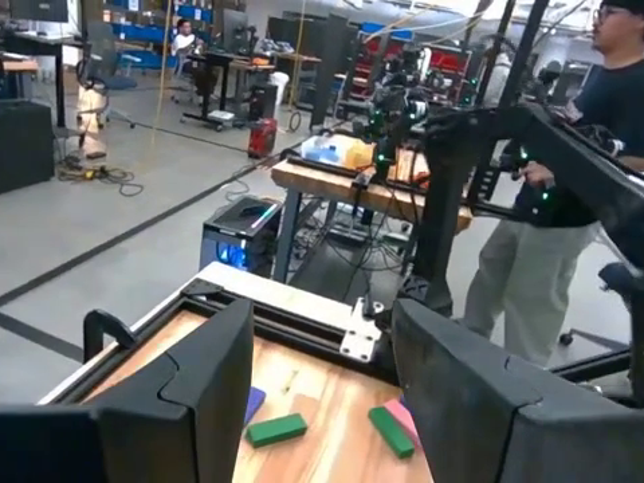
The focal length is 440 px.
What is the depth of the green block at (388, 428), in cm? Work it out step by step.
Physical size ≈ 7.7 cm
Endpoints: (373, 407), (408, 455)
Size in the image = √((408 − 373)² + (455 − 407)²) = 59 px
Distance from the camera = focal length × physical size / size in the image = 440 × 7.7 / 59 = 57.4 cm
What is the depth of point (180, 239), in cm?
292.0
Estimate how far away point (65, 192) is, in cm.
330.8
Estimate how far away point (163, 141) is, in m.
5.03
